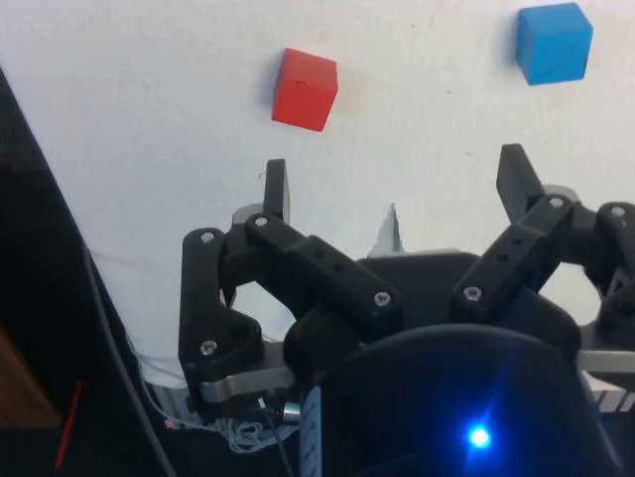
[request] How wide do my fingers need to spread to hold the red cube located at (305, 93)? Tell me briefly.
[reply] My estimate is 5cm.
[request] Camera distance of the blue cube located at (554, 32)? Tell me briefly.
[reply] It's 51cm away.
